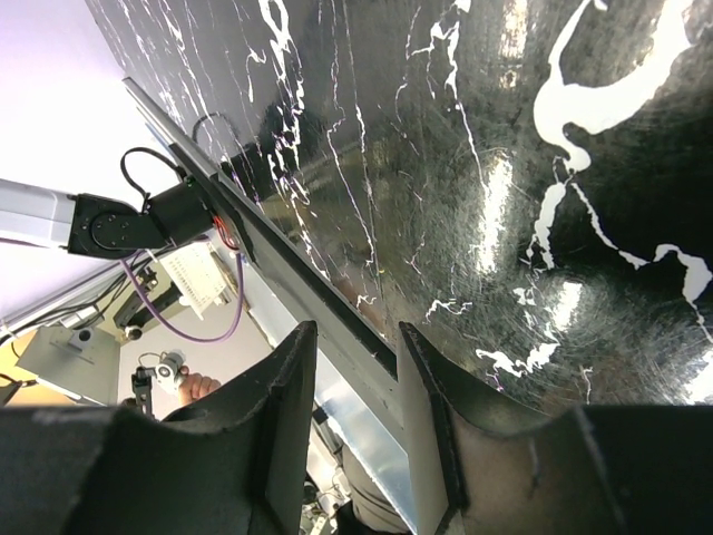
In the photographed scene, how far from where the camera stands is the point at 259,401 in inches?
3.13

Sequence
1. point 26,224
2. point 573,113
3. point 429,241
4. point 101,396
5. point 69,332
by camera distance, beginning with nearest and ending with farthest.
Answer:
point 573,113
point 429,241
point 26,224
point 101,396
point 69,332

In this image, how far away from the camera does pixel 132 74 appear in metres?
0.545

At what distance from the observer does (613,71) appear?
0.244ft

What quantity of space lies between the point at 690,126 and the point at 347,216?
15.4 cm

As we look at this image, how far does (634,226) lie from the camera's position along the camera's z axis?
0.087 meters

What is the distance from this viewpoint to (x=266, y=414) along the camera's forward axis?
2.87 inches

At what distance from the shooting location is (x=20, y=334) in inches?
30.47

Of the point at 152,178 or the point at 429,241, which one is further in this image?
the point at 152,178

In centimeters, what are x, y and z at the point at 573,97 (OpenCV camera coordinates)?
(4.1, -3.3, 8.3)

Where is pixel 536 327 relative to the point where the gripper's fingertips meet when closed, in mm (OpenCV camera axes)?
(55, -3, -17)

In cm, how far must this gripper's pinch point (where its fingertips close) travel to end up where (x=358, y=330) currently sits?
17.1

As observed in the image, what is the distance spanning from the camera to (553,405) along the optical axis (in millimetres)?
148

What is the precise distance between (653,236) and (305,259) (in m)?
0.258

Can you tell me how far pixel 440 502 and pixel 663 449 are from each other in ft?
0.152

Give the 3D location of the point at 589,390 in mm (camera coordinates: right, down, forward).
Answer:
(67, 35, 127)

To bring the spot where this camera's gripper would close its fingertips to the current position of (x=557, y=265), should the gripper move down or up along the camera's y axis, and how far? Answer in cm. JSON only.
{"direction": "up", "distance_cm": 2.1}

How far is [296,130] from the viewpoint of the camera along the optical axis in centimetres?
20.5

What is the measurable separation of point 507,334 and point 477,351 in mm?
27

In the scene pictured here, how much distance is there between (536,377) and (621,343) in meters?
0.045

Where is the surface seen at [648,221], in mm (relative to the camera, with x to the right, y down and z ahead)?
(56, -10, 84)

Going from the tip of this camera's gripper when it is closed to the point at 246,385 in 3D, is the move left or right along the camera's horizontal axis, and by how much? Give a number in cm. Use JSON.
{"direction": "left", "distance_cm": 2.2}

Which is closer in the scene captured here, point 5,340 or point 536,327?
point 536,327

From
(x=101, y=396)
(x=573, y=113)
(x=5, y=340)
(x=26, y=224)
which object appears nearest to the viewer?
(x=573, y=113)

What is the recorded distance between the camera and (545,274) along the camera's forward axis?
0.382 feet

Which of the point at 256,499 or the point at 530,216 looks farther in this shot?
the point at 530,216
